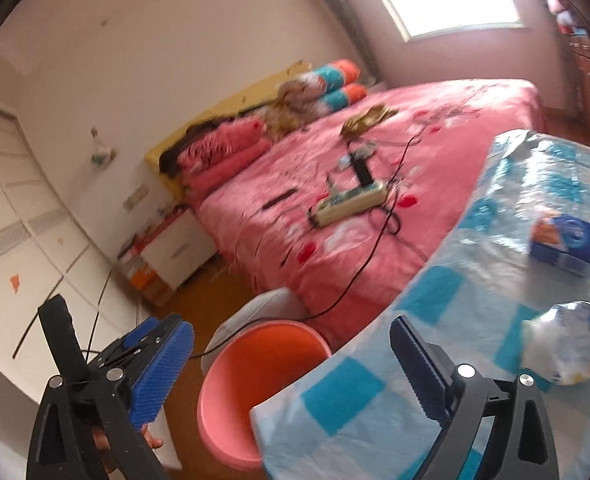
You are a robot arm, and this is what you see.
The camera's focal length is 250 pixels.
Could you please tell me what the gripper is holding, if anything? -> Nothing; its jaws are open.
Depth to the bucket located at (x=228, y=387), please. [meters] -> Approx. 0.34 meters.
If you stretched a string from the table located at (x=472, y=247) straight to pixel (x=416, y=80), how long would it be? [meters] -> Approx. 2.91 meters.
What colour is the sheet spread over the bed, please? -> The sheet on the bed is pinkish red.
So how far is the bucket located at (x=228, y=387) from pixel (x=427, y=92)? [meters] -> Approx. 1.68 meters.
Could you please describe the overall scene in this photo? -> This is a bedroom with a large bed, on which folded bedding and a power strip with cables are lying. In the foreground, the two jaws of a gripper are visible beside a surface with a checked plastic cover and a plastic tub on the floor. A window lets in light at the back of the room.
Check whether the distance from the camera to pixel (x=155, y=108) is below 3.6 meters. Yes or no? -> Yes.
